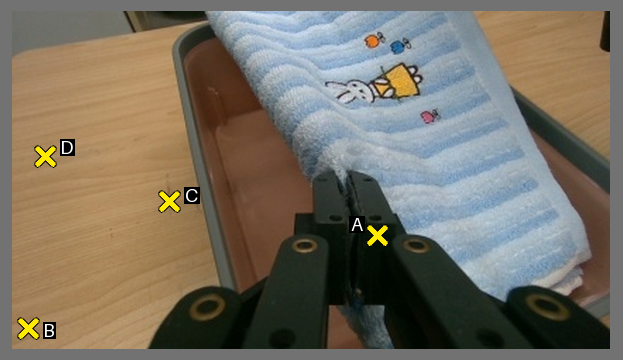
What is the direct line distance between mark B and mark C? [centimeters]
11.0 cm
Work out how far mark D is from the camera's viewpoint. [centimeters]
27.0 cm
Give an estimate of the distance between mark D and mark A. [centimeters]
31.9 cm
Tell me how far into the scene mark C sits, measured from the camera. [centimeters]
24.2 cm
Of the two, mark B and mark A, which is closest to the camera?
mark A
